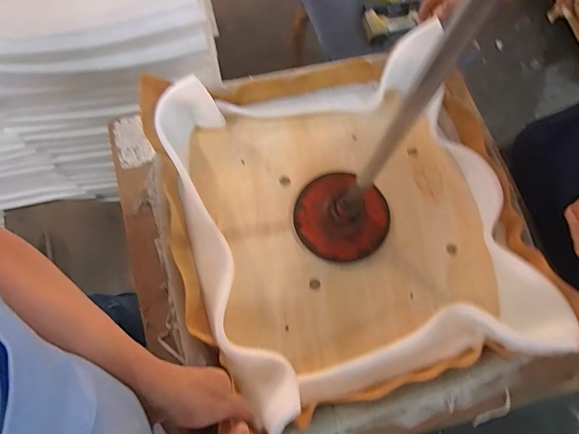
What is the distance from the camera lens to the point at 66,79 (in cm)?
87.8

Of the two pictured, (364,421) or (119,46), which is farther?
(119,46)

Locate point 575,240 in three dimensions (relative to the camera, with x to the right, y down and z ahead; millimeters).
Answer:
(361, 28, 520)

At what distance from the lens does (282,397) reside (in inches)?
18.58

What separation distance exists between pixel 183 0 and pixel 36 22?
305 mm

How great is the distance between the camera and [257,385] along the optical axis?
1.666 ft

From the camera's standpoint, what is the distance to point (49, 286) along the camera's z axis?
0.357m

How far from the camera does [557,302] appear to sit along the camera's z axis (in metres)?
0.521

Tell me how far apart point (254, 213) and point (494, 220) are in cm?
35.5

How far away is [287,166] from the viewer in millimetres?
644

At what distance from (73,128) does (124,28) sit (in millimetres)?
396

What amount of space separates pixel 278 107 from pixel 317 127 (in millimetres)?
74

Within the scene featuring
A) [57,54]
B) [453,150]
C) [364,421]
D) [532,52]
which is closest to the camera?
[364,421]

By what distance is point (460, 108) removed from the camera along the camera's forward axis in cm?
65.2

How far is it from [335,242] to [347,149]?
0.518ft

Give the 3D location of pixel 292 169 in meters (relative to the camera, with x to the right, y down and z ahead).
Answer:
(0.003, -0.077, 0.641)

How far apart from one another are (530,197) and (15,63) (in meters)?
1.037

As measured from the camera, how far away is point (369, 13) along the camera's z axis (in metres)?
1.203

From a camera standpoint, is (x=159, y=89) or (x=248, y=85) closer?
(x=159, y=89)

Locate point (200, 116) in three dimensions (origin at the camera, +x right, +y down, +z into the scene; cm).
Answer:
(-14.6, -16.4, 63.4)

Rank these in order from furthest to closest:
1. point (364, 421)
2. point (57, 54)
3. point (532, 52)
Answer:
point (532, 52) > point (57, 54) > point (364, 421)

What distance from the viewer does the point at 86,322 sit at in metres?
0.375

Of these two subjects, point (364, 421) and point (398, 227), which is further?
point (398, 227)
